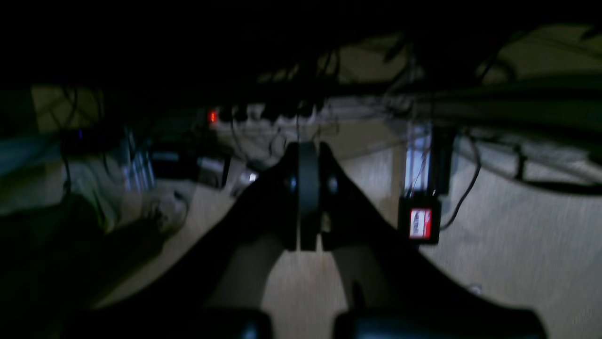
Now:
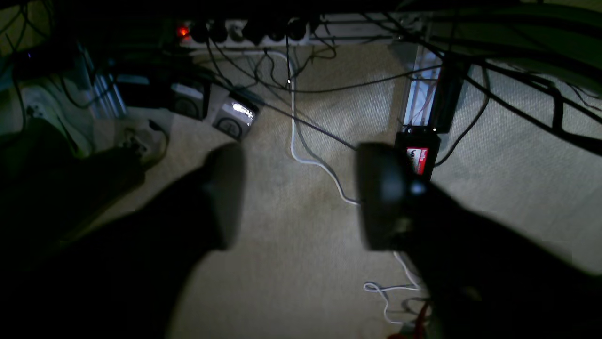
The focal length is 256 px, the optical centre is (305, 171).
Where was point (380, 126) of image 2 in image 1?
[384, 192]
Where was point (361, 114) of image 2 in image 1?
[366, 181]
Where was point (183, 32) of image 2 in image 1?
[213, 117]
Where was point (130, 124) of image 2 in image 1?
[156, 195]
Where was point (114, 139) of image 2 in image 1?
[139, 209]
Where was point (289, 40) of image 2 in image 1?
[299, 119]
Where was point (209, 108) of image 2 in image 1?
[227, 179]
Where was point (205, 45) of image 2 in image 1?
[230, 127]
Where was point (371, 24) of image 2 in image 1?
[365, 107]
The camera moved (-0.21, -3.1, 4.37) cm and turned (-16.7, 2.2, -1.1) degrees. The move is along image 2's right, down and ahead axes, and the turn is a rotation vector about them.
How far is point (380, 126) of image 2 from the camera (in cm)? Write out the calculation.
In image 1: (384, 192)
Lens distortion: small
Corrected for the turn = (384, 192) rotated by (16.7, -2.2, 1.1) degrees = (375, 118)
Parallax in y = 118 − 126 = -8 px, too small to triangulate
Estimated depth ≈ 63.9 cm
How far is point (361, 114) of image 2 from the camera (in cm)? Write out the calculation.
In image 1: (366, 181)
Lens distortion: small
Corrected for the turn = (366, 181) rotated by (16.7, -2.2, 1.1) degrees = (358, 106)
Parallax in y = 106 − 114 = -8 px, too small to triangulate
Estimated depth ≈ 62.9 cm
